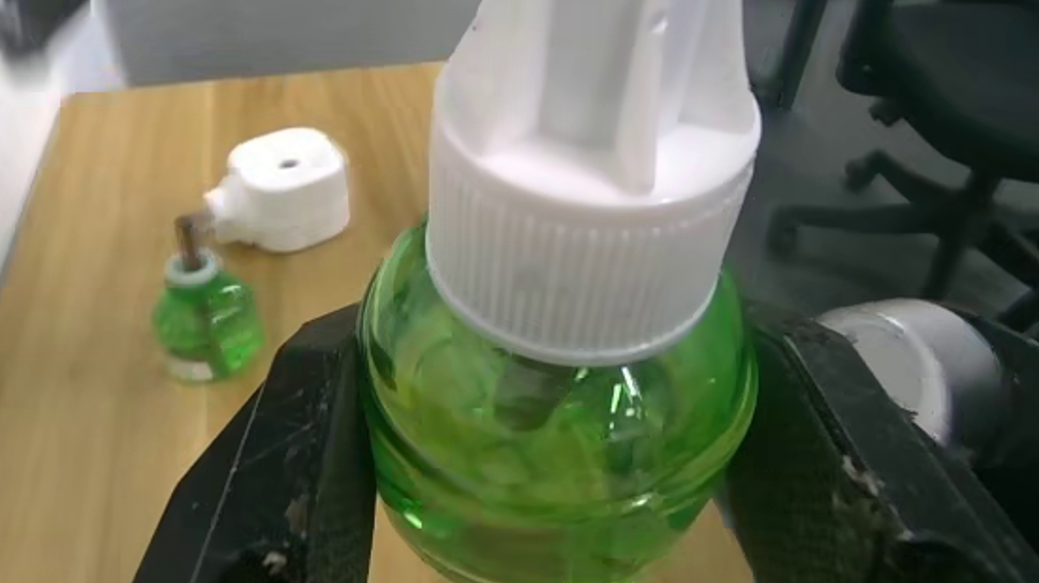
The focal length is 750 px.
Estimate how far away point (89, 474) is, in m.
0.28
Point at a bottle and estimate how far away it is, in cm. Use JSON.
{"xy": [207, 322], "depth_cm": 29.6}
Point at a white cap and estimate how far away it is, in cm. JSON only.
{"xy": [597, 126], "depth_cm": 5.6}
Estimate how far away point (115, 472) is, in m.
0.28
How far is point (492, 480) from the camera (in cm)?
6.6
